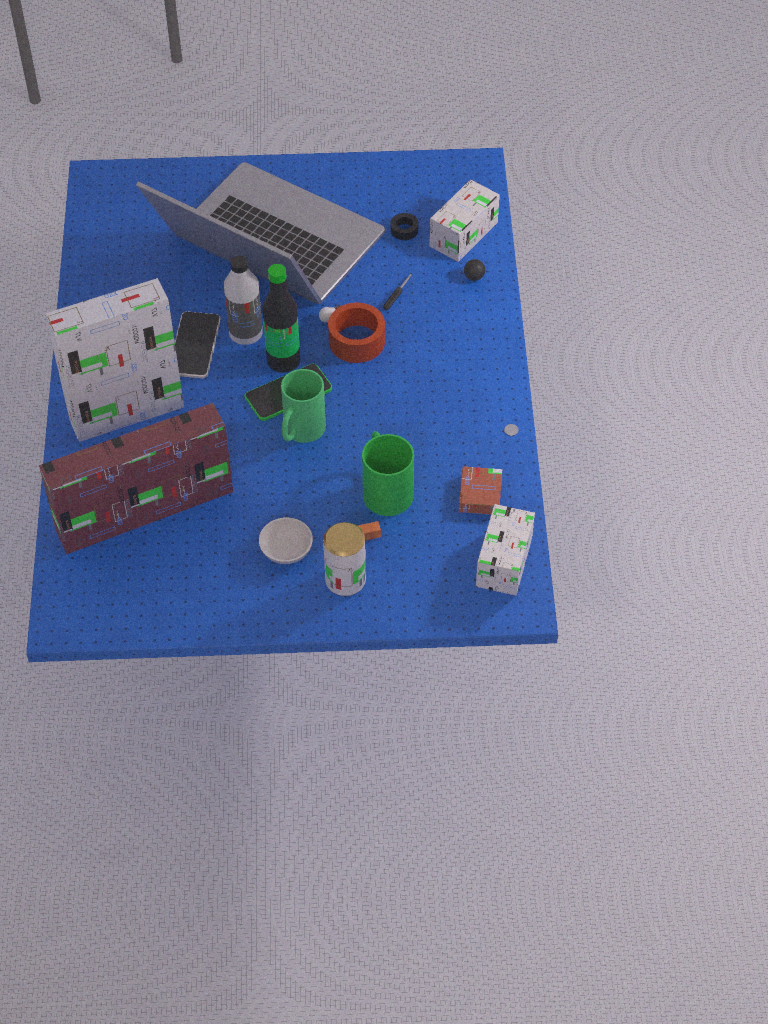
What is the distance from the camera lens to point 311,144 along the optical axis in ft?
14.656

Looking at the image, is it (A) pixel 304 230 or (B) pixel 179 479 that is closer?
(B) pixel 179 479

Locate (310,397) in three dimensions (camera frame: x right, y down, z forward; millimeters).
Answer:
(-127, -198, 3127)

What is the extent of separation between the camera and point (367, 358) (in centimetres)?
322.2

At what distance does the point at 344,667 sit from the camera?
3.590m

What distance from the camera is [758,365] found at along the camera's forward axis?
13.271 ft

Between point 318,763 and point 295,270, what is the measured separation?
3.130 feet

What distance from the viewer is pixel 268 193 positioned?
136.19 inches

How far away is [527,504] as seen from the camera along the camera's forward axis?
3.042m

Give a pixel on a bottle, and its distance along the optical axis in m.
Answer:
(280, 323), 3.107 m

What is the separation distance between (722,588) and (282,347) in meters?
1.115

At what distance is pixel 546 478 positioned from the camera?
386.2cm

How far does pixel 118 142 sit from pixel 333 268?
1.345 meters

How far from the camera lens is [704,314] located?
162.79 inches

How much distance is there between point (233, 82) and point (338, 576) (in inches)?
83.19

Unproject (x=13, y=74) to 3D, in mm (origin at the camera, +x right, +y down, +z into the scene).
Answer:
(-947, -1118, 4622)

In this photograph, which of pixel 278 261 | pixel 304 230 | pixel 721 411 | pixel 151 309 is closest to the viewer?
pixel 151 309
